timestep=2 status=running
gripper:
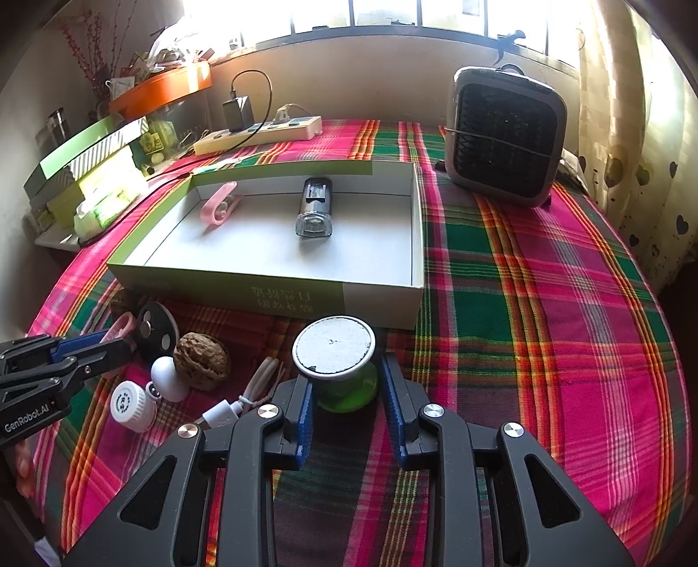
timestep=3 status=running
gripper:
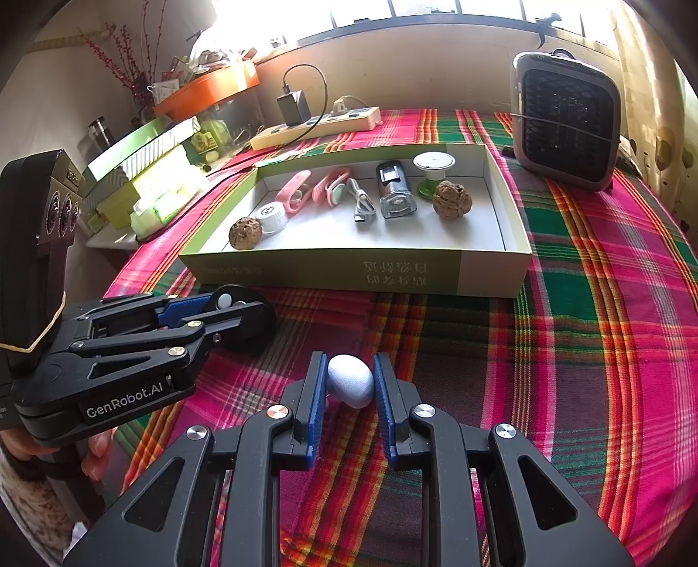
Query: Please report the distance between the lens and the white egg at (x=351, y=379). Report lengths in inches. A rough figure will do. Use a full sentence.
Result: In camera coordinates, the white egg at (x=351, y=379) has a depth of 4 inches.
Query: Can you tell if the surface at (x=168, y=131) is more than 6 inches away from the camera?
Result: Yes.
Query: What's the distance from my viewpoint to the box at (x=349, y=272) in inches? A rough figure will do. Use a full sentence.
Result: The box at (x=349, y=272) has a depth from the camera of 6 inches.
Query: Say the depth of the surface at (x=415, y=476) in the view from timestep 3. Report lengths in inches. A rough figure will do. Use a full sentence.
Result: In camera coordinates, the surface at (x=415, y=476) in the view from timestep 3 has a depth of 4 inches.
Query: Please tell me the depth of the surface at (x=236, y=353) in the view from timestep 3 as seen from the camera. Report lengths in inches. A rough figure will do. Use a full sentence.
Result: Relative to the camera, the surface at (x=236, y=353) in the view from timestep 3 sits at a depth of 6 inches.
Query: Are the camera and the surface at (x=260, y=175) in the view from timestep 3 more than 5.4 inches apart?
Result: Yes.
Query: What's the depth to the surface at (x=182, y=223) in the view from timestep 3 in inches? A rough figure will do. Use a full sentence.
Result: The surface at (x=182, y=223) in the view from timestep 3 is at a depth of 13 inches.
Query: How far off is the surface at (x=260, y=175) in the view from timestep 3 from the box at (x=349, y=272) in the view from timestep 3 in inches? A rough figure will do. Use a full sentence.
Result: In the real scene, the box at (x=349, y=272) in the view from timestep 3 and the surface at (x=260, y=175) in the view from timestep 3 are separated by 8 inches, point to point.
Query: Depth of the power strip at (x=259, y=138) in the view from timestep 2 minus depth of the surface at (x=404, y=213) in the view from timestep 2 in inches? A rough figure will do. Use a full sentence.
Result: The depth of the power strip at (x=259, y=138) in the view from timestep 2 minus the depth of the surface at (x=404, y=213) in the view from timestep 2 comes out to 7 inches.
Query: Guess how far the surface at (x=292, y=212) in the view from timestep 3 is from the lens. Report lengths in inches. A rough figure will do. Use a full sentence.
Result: Looking through the camera, the surface at (x=292, y=212) in the view from timestep 3 is about 9 inches away.
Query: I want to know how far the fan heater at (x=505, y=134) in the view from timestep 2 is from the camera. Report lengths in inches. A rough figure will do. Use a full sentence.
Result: The depth of the fan heater at (x=505, y=134) in the view from timestep 2 is 7 inches.
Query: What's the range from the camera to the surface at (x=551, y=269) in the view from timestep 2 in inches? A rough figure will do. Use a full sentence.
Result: The surface at (x=551, y=269) in the view from timestep 2 lies at roughly 7 inches from the camera.
